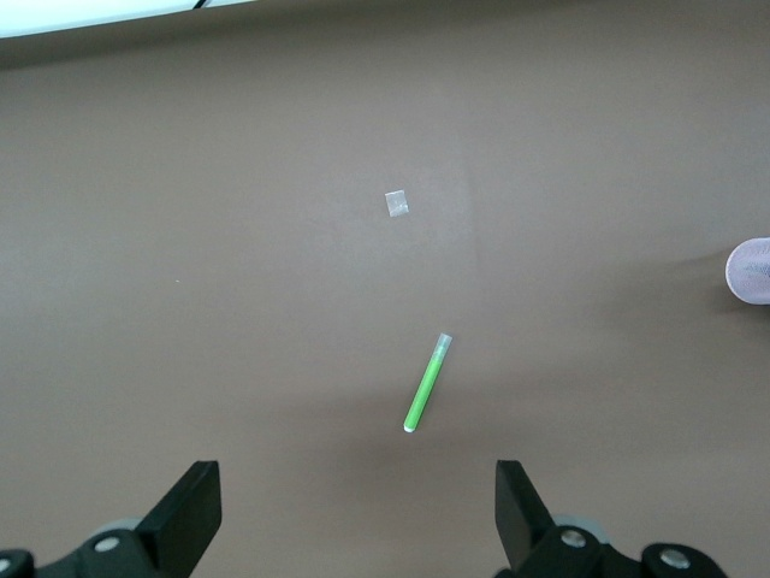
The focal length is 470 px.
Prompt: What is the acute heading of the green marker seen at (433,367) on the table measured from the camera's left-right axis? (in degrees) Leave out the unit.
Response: 68

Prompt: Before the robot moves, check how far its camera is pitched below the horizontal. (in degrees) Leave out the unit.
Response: 86

